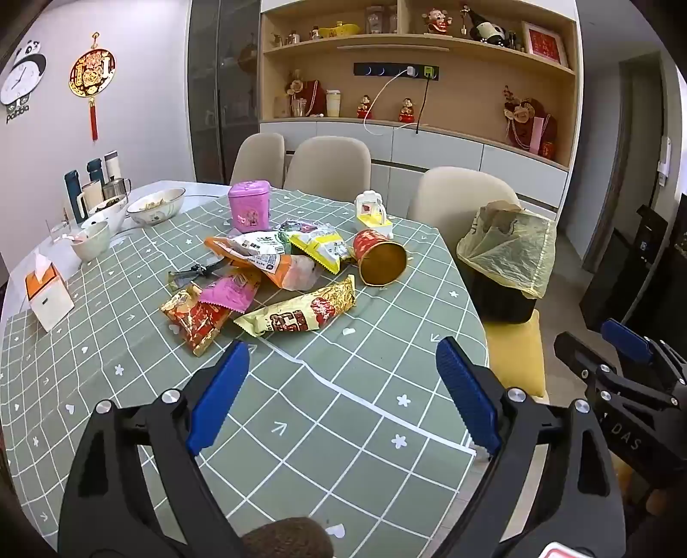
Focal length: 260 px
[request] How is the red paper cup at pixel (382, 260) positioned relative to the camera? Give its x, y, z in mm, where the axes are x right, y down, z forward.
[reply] (59, -18, 374)
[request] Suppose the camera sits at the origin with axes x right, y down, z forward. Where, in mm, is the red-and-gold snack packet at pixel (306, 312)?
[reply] (-40, 45, 299)
